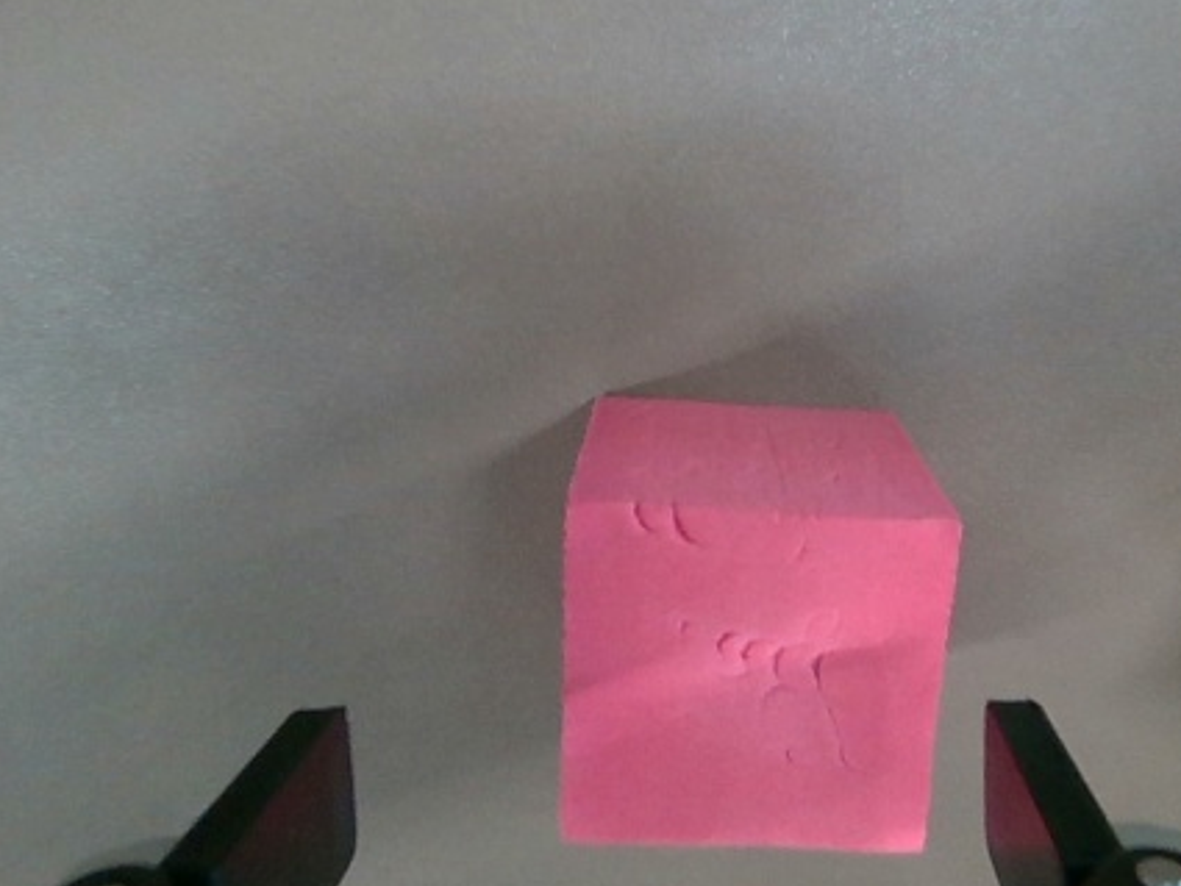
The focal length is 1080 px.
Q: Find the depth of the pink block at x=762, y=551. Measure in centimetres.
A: 16.8 centimetres
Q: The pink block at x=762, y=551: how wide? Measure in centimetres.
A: 6.0 centimetres
